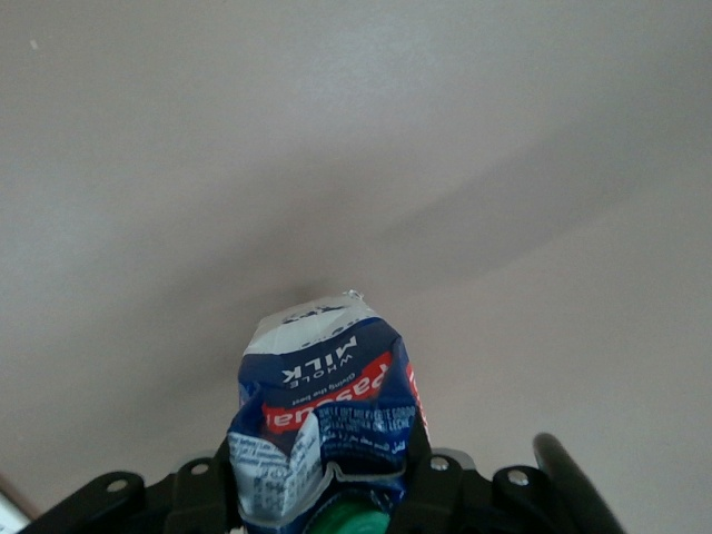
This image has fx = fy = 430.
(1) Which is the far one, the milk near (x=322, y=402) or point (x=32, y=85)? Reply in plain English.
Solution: Farther: point (x=32, y=85)
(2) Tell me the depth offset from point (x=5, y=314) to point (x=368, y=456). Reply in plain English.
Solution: I'd say -30.8 cm.
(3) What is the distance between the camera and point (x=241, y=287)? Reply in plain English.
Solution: Looks like 42.7 cm.
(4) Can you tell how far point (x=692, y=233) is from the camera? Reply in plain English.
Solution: Depth: 44.1 cm.
